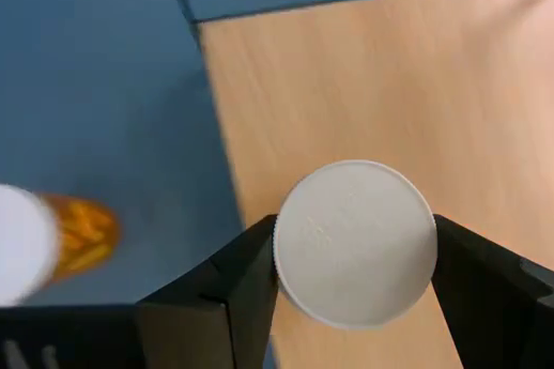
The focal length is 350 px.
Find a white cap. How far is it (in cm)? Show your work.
Pixel: (24, 226)
Endpoints: (24, 190), (24, 297)
Size in the image = 297 - 190 = 107 px
Physical size ≈ 3.8 cm
Distance = focal length * physical size / size in the image = 350 * 3.8 / 107 = 12.4 cm
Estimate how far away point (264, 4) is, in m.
0.210
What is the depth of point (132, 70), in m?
0.195
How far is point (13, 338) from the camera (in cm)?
3.3
